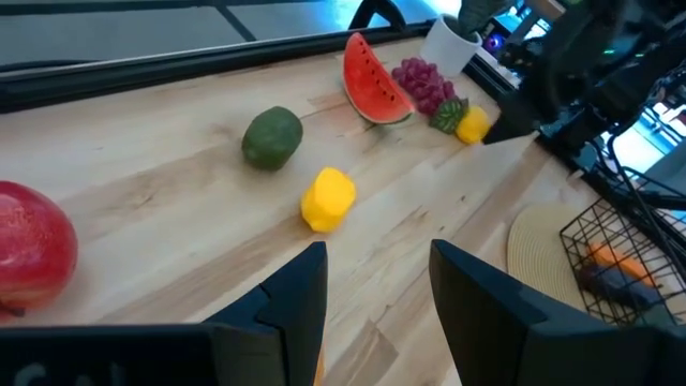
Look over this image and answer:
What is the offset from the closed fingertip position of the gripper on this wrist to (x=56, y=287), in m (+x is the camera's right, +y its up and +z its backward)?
(-0.179, -0.034, -0.091)

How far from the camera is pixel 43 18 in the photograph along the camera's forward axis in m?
1.451

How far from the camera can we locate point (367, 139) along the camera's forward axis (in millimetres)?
456

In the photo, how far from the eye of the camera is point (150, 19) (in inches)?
67.74

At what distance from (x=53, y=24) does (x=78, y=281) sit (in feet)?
5.882

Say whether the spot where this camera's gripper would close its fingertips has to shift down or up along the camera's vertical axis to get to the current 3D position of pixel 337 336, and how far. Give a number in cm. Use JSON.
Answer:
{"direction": "down", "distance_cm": 9.7}

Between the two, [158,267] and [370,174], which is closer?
[158,267]

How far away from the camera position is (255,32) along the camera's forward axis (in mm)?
2034

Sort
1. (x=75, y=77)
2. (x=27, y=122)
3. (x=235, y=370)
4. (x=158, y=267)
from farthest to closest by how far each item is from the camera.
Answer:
1. (x=75, y=77)
2. (x=27, y=122)
3. (x=158, y=267)
4. (x=235, y=370)

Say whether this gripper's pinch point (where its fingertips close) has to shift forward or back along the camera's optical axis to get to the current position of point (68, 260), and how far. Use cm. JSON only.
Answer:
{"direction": "forward", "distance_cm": 9.5}

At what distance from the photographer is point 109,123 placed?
315mm

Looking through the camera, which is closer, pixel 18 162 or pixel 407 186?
pixel 18 162

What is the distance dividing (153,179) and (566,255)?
1.722 ft

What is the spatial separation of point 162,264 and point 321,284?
226mm

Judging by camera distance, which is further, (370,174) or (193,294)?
(370,174)

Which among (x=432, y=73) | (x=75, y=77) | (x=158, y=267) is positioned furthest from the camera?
(x=432, y=73)

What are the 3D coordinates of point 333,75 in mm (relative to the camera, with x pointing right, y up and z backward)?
(-18, 178, -509)

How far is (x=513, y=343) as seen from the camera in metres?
0.062

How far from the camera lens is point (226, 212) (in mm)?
313

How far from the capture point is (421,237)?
1.298ft

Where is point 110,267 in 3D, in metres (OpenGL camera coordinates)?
(-0.171, -0.051, -0.250)

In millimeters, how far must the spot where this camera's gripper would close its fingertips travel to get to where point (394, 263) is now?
257

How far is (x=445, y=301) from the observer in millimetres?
92

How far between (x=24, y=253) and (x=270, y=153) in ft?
0.632

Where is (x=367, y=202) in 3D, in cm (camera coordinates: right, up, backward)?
(2.3, -0.6, -39.2)

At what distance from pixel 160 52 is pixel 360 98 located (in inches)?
61.10

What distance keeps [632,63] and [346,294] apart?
1.947ft
